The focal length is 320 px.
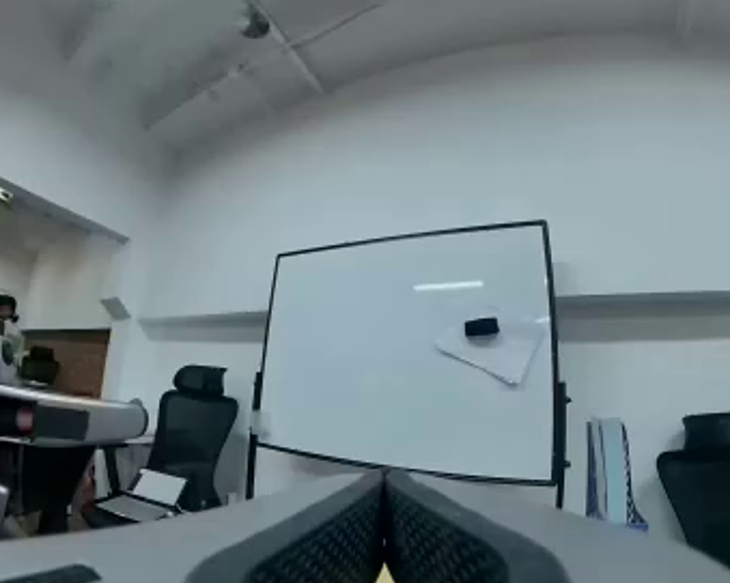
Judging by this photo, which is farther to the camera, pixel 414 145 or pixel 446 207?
pixel 414 145

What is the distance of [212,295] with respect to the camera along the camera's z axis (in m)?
1.93

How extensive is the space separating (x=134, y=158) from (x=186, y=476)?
2.56 m

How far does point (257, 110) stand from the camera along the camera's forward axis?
232.4 centimetres

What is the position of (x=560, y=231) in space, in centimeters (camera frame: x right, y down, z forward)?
(76.7, -24.8, 114.6)

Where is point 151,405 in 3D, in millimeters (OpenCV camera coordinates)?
(-1604, 824, 2129)

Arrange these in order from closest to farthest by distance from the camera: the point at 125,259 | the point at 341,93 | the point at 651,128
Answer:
1. the point at 651,128
2. the point at 341,93
3. the point at 125,259

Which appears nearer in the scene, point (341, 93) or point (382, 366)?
point (382, 366)

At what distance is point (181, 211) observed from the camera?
96.49 inches

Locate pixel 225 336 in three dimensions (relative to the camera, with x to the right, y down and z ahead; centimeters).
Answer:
(-88.4, 27.7, 196.7)

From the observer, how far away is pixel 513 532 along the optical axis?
0.202 feet

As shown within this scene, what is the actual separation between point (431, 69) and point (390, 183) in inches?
33.67

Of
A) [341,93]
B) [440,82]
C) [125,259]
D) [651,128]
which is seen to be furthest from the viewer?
[125,259]

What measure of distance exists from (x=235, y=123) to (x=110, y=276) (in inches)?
64.14

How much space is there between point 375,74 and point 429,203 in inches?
45.37

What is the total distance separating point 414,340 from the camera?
1119 millimetres

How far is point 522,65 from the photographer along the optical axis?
1.47 meters

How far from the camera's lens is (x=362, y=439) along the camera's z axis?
1.09 m

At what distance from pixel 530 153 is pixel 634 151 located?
1.518 ft

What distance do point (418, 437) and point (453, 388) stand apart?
0.674 feet

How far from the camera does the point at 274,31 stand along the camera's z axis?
5.103 feet

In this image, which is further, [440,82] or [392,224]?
[440,82]

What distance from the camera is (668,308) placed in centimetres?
99.0
